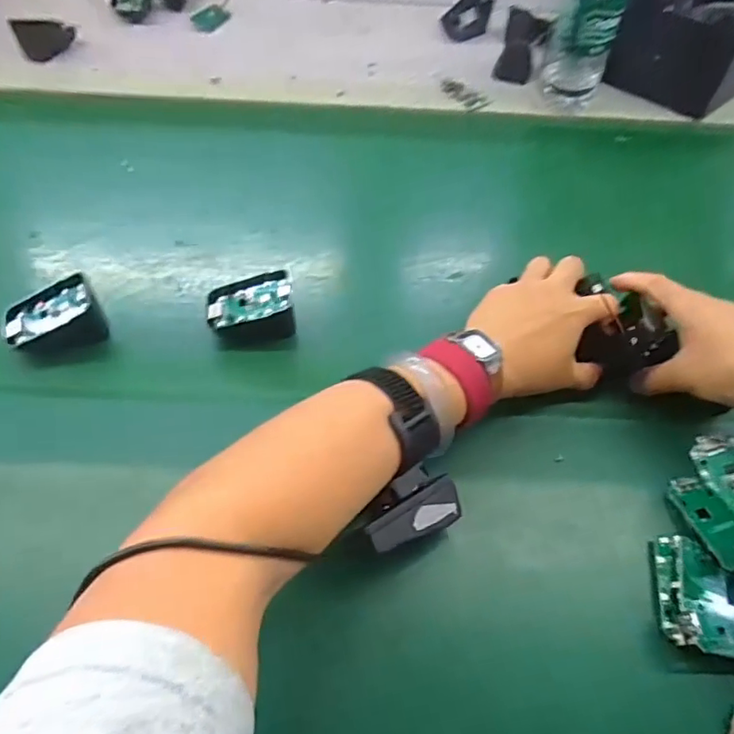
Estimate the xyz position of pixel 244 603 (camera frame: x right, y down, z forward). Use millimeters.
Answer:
(-49, 94, 216)

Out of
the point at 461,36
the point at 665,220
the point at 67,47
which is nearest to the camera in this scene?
the point at 67,47

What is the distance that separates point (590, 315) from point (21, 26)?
28.14 inches

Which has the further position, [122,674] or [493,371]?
[493,371]

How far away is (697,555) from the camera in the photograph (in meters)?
0.339

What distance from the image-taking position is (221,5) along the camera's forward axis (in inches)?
30.36

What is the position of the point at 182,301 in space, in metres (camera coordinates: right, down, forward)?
(-0.153, -0.054, 0.459)

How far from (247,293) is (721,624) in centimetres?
37.9

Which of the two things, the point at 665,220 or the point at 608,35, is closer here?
the point at 608,35

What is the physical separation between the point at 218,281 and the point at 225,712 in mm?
365

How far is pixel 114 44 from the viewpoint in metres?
0.706

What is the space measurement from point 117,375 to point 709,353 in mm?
418

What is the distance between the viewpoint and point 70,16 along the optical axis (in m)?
0.715

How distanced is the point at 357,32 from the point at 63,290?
1.849 ft

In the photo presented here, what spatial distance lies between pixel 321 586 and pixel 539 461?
0.169m

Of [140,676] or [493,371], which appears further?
[493,371]

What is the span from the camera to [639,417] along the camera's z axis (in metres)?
0.416

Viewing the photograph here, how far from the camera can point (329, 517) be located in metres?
0.261

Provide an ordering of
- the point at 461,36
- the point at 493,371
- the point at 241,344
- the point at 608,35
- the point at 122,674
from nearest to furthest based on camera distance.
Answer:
the point at 122,674, the point at 493,371, the point at 241,344, the point at 608,35, the point at 461,36

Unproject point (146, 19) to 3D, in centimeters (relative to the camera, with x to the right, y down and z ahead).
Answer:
(-28.9, -45.3, 74.2)

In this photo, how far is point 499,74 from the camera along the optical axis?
706mm

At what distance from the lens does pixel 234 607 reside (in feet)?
0.699

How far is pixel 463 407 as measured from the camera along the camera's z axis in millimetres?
324
